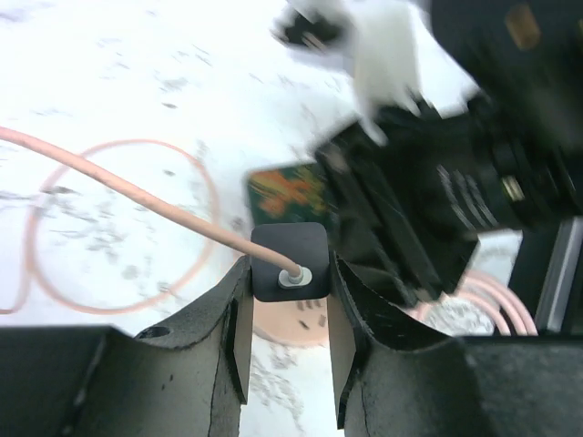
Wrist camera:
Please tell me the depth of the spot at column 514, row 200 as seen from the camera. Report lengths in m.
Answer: 0.133
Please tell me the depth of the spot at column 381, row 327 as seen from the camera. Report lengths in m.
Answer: 0.078
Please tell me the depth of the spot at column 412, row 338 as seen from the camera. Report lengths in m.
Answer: 0.069
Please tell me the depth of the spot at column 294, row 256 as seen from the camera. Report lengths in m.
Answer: 0.129
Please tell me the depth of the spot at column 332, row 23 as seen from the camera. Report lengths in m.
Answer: 0.146
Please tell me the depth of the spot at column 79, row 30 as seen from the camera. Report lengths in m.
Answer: 0.403
